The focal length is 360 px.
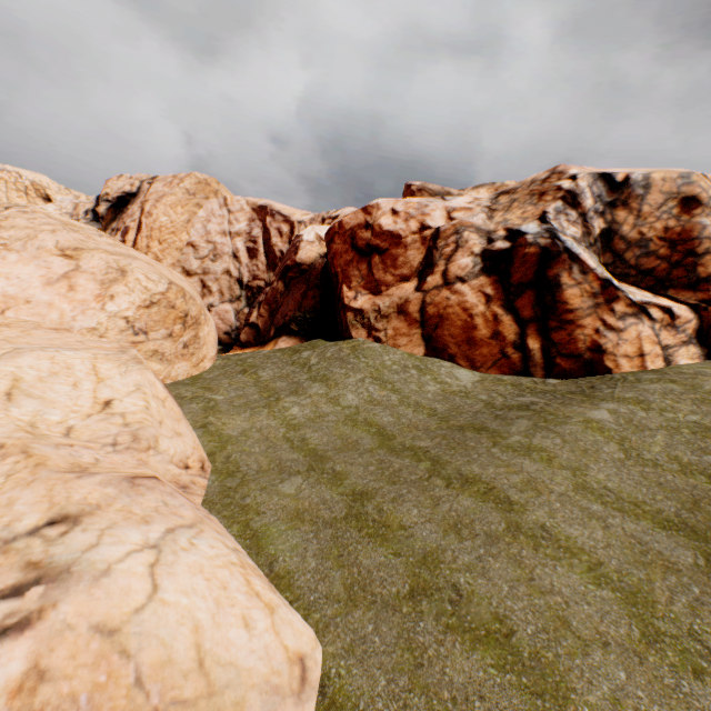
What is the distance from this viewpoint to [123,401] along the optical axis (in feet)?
37.8

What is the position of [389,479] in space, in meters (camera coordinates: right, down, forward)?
(1.13, 4.12, 11.82)

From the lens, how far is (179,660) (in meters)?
5.20

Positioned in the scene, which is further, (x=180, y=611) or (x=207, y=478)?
(x=207, y=478)

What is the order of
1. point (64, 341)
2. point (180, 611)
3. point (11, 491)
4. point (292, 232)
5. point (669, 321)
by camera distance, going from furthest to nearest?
point (292, 232) > point (669, 321) > point (64, 341) > point (11, 491) > point (180, 611)

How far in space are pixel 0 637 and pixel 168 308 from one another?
62.2ft

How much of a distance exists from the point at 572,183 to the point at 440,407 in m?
17.3

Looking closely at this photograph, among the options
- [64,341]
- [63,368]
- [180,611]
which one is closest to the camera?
[180,611]

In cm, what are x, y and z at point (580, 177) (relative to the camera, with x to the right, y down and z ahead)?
(1442, -1143, 2278)

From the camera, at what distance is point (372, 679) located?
6059 mm

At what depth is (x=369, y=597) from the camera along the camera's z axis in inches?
300

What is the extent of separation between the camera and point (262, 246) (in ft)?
165

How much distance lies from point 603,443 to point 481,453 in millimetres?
4512

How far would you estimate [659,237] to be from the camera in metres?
20.9

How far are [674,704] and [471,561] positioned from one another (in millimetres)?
3605

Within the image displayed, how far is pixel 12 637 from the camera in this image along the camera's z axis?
4488 mm

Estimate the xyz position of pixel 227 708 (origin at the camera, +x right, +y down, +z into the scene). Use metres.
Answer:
(-1.84, 5.05, 5.09)

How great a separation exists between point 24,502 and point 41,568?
5.43ft

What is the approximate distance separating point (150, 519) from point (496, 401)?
15917mm

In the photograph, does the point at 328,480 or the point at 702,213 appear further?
the point at 702,213

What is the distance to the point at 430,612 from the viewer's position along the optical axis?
23.4 feet

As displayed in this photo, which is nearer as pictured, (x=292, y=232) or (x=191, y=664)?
(x=191, y=664)

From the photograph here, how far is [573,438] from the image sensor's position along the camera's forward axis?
13180mm
